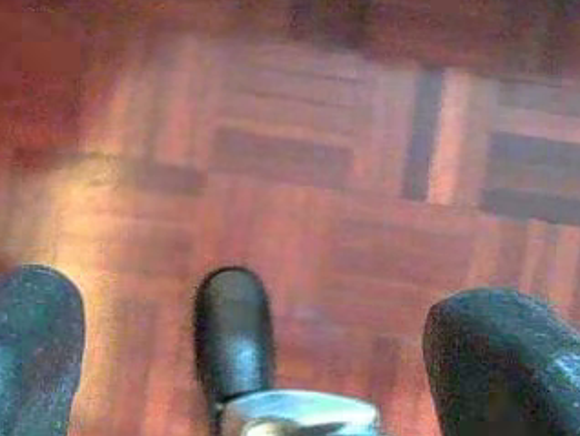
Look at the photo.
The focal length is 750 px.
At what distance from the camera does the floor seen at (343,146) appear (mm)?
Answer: 699 mm
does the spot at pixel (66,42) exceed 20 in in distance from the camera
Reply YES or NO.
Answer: YES
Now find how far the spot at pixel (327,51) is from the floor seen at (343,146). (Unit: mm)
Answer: 89 mm
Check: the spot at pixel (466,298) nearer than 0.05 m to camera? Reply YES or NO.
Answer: NO
